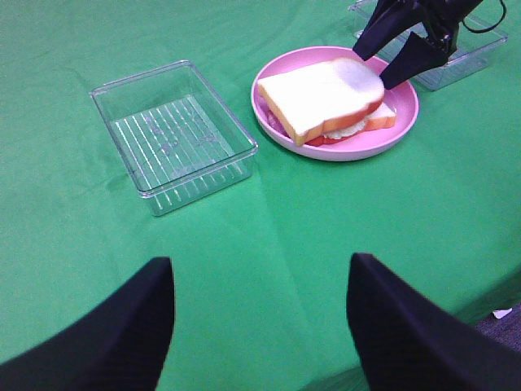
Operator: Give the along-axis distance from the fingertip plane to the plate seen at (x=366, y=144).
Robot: The plate seen at (x=366, y=144) is 36.8 cm ahead.
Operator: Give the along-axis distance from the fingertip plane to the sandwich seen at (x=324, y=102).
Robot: The sandwich seen at (x=324, y=102) is 37.9 cm ahead.
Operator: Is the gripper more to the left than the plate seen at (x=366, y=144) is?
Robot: yes
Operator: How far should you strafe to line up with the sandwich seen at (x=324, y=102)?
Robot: It's 8.4 cm to the right.
